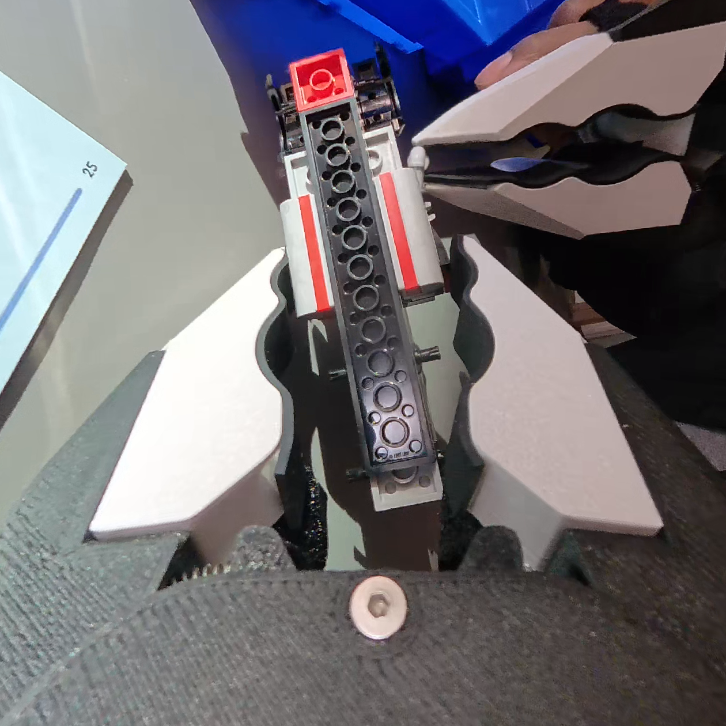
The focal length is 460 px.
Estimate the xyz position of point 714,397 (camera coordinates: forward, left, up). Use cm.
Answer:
(28.7, -21.8, -1.8)

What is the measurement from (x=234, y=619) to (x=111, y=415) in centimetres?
4.3

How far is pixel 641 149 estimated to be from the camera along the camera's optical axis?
5.99 inches

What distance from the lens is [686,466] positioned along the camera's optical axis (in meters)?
0.071

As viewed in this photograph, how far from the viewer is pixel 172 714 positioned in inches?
1.94

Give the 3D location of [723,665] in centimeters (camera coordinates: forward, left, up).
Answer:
(5.4, -3.8, -3.1)

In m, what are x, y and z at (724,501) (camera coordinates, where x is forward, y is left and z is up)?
(0.067, -0.051, -0.018)

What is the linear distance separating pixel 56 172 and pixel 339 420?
0.114 metres

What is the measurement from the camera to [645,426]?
3.03 inches

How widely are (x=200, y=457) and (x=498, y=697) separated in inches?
1.92

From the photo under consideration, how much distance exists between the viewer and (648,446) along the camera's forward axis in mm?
74

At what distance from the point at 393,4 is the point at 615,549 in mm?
218

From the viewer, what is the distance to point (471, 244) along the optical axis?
123 millimetres

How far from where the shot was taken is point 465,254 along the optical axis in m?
0.118

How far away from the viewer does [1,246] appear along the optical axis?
0.092m

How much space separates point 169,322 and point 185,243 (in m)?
0.024

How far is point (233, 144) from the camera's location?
0.478 ft
